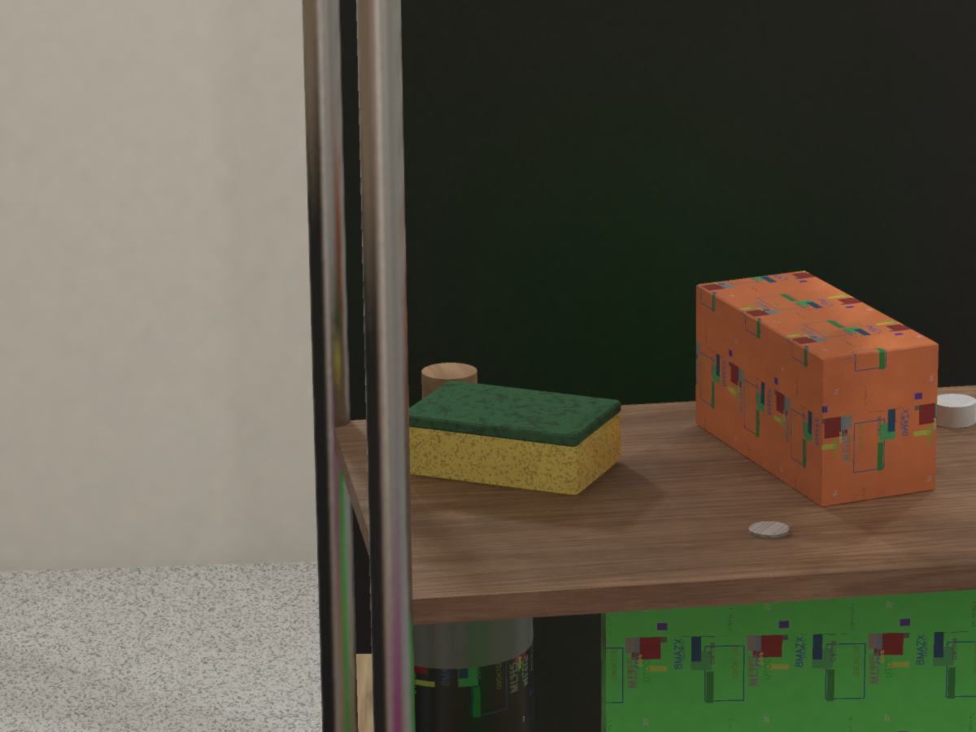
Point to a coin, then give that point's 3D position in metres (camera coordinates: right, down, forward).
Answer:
(769, 529), at (0.133, 0.078, 1.791)

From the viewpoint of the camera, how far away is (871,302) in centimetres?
255.3

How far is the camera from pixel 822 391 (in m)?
1.81

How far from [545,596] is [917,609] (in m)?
0.20

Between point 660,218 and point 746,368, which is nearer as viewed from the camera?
point 746,368

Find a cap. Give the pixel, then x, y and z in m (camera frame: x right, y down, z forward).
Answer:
[956, 411], at (0.240, 0.023, 1.937)

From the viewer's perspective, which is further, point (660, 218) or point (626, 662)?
point (660, 218)

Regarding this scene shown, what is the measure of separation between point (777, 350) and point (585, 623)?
0.40 meters

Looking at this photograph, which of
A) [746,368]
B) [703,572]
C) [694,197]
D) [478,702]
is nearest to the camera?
[703,572]

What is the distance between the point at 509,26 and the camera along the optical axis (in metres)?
2.49

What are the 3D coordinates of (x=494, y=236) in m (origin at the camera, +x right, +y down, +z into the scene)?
(0.005, -0.087, 2.535)

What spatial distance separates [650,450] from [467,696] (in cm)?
22.5

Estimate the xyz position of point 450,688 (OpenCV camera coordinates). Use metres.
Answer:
(-0.021, 0.176, 2.061)

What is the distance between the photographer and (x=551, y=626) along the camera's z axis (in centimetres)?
220.2

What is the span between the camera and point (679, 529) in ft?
5.91

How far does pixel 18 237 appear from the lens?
4.92 m

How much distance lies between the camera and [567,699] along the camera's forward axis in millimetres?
2227

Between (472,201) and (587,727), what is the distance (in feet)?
1.44

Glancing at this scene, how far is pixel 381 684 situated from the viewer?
1.72 meters
